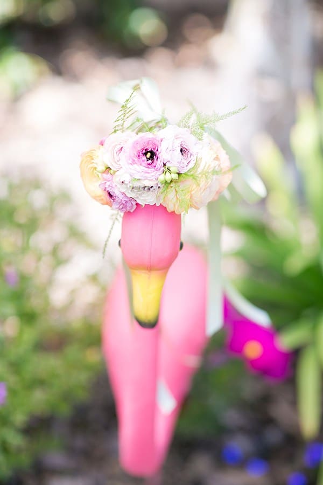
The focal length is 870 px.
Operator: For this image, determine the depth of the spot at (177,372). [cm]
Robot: 117.3 centimeters
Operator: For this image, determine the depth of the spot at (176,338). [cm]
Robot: 118.6 centimeters
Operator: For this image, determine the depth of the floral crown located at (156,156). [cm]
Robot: 78.4 centimeters
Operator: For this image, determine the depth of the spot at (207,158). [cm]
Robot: 80.2 centimeters
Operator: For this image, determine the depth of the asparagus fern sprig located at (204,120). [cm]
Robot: 80.7 centimeters
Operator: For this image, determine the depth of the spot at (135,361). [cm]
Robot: 98.6 centimeters
